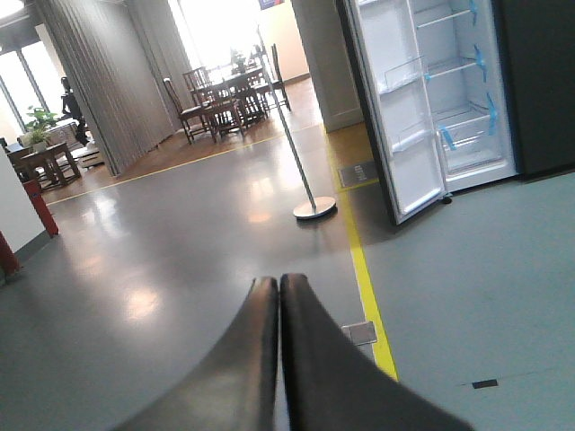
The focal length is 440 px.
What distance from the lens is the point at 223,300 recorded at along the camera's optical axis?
2.08 m

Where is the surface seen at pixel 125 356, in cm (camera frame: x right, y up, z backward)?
(-64.0, -67.7, -190.5)

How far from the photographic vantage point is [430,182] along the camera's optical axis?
2192mm

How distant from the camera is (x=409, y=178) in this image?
82.43 inches

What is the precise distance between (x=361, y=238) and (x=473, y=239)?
52.4cm

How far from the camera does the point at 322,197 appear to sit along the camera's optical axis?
2846mm

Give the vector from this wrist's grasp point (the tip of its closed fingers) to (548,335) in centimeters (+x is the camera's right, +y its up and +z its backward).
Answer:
(78.0, -36.6, -116.0)

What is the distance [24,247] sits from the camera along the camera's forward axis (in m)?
3.70

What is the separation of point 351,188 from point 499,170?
91.5cm

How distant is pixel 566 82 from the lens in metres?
2.04

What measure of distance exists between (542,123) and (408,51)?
2.420 feet

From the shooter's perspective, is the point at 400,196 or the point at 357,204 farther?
the point at 357,204

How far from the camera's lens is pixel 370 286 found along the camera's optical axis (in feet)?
5.87

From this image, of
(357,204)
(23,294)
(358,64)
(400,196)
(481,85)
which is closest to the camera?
(358,64)

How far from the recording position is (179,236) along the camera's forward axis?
10.283 feet

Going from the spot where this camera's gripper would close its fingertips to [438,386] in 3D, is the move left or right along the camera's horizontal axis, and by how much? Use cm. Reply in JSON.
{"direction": "right", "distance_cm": 45.1}

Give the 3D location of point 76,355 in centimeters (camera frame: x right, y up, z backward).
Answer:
(-90.7, -72.1, -204.3)

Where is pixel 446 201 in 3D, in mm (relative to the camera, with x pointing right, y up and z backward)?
(870, -23, -2270)

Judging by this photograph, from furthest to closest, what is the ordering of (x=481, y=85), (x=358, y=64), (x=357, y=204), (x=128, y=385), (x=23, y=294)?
(x=23, y=294), (x=357, y=204), (x=481, y=85), (x=358, y=64), (x=128, y=385)

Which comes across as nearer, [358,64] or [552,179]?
[358,64]

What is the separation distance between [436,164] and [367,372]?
2.26 meters

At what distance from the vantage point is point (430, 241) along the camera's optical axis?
1964 millimetres

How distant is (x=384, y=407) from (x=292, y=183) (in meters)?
3.38

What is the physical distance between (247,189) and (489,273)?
2.31 m

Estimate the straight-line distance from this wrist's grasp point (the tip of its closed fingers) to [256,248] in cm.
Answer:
241.2

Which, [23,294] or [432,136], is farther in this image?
[23,294]

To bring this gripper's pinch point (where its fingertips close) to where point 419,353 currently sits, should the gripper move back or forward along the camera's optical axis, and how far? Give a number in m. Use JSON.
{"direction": "forward", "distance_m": 1.256}
